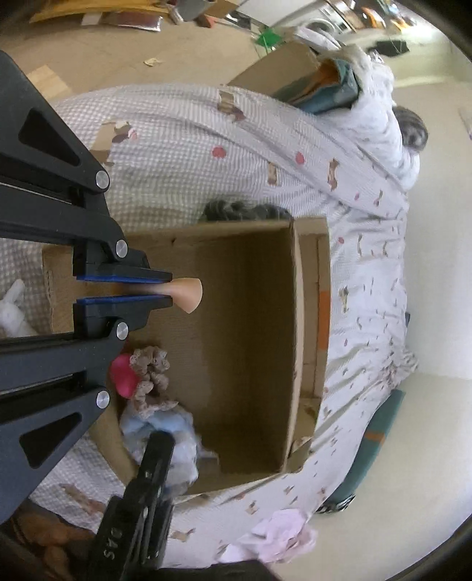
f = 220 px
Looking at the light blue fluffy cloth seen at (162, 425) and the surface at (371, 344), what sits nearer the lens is the light blue fluffy cloth seen at (162, 425).
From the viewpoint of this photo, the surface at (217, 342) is 264mm away.
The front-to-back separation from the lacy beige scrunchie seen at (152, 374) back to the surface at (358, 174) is 242mm.
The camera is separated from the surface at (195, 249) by 244mm.
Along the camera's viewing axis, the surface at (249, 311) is 259mm out.
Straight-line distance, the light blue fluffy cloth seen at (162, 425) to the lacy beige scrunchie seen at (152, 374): 59mm.
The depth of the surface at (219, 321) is 262mm.
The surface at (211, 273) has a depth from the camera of 252mm.
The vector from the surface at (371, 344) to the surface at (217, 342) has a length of 900mm.
